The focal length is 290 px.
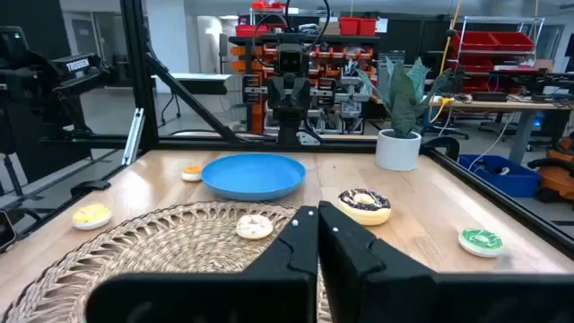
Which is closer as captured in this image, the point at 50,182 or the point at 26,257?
the point at 26,257

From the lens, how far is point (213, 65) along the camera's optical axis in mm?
4370

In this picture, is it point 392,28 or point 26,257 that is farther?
point 392,28

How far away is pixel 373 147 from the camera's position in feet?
2.551

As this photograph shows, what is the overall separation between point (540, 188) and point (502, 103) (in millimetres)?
842

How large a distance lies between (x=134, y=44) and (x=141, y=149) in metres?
0.248

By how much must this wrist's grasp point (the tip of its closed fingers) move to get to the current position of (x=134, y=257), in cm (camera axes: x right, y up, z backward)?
(-19.5, -8.9, -23.4)

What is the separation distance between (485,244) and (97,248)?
0.486m

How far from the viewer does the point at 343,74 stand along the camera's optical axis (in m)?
2.186

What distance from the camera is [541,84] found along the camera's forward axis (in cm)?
300.4

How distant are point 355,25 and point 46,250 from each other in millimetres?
2257

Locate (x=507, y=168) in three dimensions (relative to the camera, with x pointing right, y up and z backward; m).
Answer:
(1.892, -0.015, -2.533)

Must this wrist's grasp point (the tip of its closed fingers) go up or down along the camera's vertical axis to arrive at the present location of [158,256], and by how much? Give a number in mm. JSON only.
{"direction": "down", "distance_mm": 88}

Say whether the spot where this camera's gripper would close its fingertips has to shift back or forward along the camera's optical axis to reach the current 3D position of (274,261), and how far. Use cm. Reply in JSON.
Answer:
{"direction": "back", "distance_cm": 4.7}

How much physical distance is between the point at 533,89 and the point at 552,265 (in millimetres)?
3614

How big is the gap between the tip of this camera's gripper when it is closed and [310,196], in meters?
0.415

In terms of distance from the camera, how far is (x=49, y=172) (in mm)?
2626

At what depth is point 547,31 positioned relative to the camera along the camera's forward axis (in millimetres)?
4052

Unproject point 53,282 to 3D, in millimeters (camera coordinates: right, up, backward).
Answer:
(-246, -120, -301)

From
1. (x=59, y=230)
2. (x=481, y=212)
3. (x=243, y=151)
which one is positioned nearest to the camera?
(x=59, y=230)

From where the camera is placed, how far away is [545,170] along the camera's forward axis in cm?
242.5

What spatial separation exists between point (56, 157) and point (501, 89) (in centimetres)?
498.1

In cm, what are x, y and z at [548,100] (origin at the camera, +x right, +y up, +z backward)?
(215.1, 54.7, -242.0)

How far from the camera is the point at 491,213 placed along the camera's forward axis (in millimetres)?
478

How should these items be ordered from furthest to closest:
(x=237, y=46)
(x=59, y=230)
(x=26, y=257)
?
(x=237, y=46)
(x=59, y=230)
(x=26, y=257)

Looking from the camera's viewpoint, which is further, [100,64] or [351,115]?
[351,115]

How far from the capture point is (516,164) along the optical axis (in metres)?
2.531
